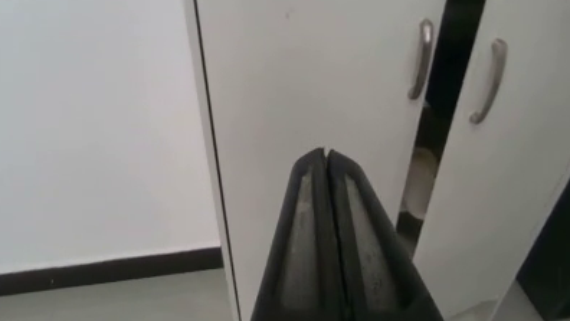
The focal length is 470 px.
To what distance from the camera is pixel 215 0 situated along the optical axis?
432 mm

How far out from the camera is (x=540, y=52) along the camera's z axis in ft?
1.800

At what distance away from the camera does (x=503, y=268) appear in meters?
0.843

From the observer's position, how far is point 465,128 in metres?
0.602

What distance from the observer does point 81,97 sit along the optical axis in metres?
0.800

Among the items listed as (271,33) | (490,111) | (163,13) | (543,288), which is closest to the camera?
(271,33)

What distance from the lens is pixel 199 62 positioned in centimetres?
45.4

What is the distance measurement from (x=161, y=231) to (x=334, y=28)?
0.696 meters

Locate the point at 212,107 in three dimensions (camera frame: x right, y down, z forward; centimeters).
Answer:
(-7.6, -5.5, 49.7)

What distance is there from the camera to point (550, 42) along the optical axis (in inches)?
21.36

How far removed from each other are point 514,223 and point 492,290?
0.197m

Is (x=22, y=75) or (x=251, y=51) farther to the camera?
(x=22, y=75)

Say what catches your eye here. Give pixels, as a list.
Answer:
- pale slipper (419, 179)

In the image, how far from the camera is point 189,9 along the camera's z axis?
16.69 inches

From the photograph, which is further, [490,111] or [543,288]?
[543,288]

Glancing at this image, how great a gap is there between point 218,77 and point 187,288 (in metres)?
0.723

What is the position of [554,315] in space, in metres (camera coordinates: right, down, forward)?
(0.589, 0.339, 1.003)

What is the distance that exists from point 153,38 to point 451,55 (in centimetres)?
45.4
